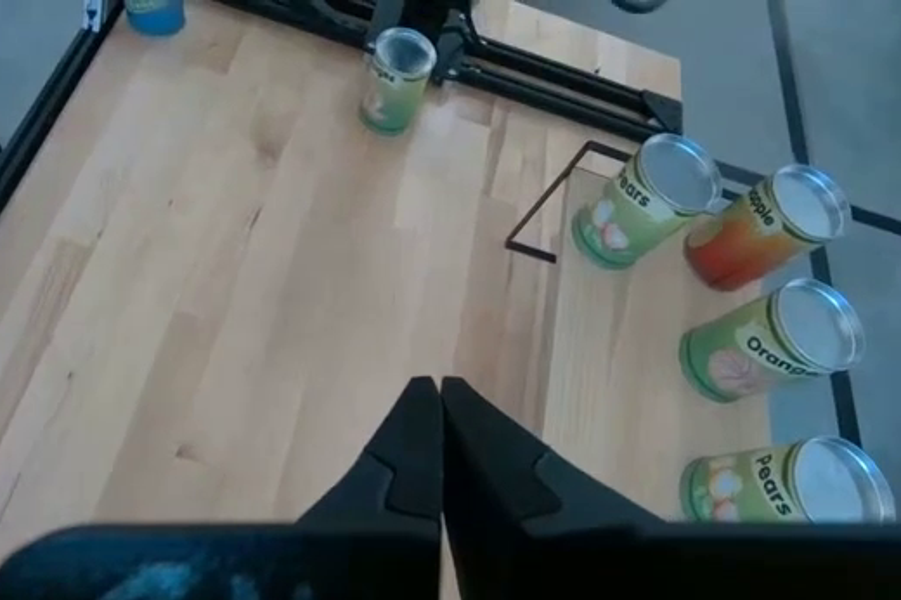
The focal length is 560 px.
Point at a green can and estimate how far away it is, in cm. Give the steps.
Pixel: (785, 339)
Opposite edges: (758, 299), (781, 383)
Apparent span = √((781 - 758)² + (383 - 299)²) = 87 px
Real span ≈ 6.2 cm
Depth = focal length · real span / apparent span = 560 · 6.2 / 87 = 39.9 cm
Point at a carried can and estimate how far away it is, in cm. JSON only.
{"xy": [813, 479], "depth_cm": 33.9}
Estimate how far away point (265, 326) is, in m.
0.558
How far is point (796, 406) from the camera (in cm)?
166.8
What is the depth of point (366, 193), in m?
0.643
